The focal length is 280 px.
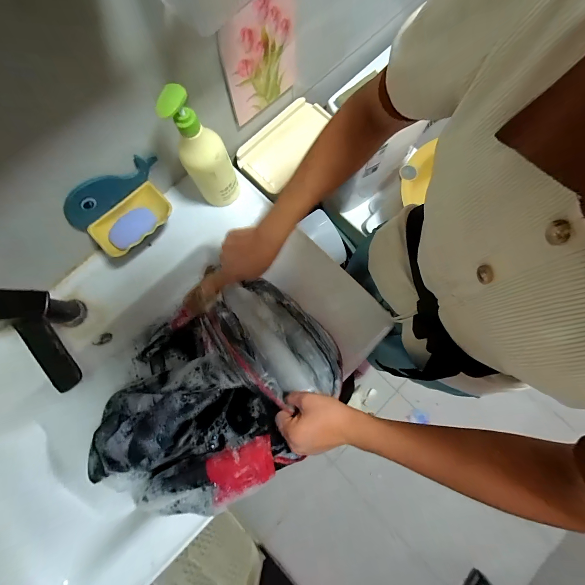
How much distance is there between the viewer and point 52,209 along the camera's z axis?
0.426m

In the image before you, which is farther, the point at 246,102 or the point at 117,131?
the point at 246,102

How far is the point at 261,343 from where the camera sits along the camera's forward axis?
0.465m

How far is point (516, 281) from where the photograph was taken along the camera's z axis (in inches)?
7.81

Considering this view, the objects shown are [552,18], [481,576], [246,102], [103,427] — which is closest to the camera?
[552,18]

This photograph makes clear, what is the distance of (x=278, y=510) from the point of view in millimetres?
1254

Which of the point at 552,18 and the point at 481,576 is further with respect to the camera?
the point at 481,576

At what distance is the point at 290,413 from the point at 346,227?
0.730 meters

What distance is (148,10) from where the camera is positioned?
1.000 feet

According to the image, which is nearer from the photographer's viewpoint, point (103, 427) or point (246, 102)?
point (103, 427)

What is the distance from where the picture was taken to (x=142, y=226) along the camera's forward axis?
18.45 inches

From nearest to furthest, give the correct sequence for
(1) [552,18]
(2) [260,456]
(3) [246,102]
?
(1) [552,18] → (2) [260,456] → (3) [246,102]

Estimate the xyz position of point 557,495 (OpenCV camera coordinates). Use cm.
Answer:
(23.5, 18.0, 25.1)

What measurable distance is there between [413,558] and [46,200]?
1547 mm

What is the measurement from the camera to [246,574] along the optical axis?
0.905 meters

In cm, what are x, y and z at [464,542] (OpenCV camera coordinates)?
(65.2, 94.7, 107.3)

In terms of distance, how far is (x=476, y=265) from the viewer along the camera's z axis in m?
0.227

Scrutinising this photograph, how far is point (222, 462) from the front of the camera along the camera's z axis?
40.0 centimetres

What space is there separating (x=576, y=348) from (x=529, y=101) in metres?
0.147

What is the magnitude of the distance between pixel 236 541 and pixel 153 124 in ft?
4.096

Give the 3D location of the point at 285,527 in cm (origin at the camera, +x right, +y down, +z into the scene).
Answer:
(-3.1, 100.1, 120.9)

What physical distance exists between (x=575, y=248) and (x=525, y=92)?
0.311 feet

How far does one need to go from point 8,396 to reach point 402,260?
2.335ft
